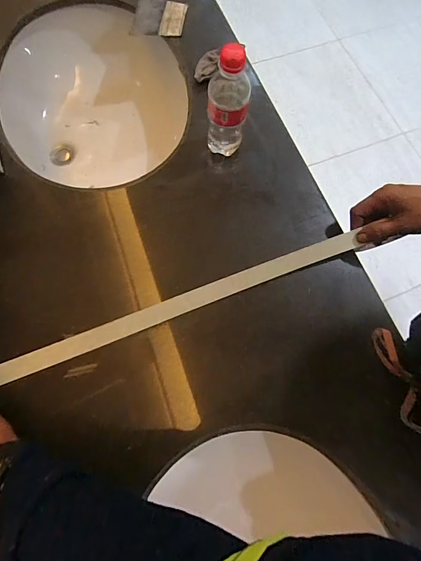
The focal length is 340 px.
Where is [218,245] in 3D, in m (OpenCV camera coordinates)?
(0.011, -0.058, 0.499)

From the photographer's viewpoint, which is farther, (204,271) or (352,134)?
(352,134)

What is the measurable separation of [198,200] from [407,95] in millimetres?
1596

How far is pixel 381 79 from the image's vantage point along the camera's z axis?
1506mm

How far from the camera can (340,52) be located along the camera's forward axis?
151.2 cm

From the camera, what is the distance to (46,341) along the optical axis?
474 mm

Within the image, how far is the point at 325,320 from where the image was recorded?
0.50m

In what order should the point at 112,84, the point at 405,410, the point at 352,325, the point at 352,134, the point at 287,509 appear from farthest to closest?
the point at 352,134, the point at 112,84, the point at 287,509, the point at 352,325, the point at 405,410

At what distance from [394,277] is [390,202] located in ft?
3.46

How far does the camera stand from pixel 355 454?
44.8 cm

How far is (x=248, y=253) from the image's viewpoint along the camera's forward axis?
49.8 centimetres

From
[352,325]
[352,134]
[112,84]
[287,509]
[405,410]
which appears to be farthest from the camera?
[352,134]

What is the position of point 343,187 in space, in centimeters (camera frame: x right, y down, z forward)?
(55.0, -39.8, 134.7)

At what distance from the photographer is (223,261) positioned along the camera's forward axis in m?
0.49

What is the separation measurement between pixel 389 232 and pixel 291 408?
0.26m

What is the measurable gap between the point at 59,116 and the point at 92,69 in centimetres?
13.3

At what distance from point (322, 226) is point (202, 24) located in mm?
474

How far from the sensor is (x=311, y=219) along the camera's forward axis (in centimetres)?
50.8

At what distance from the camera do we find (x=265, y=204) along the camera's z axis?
512 mm

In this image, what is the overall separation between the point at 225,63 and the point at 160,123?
37.2 centimetres

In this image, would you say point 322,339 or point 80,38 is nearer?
point 322,339

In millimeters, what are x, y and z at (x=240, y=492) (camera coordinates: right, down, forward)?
(48, 321, 635)

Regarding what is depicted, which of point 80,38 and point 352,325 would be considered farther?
point 80,38
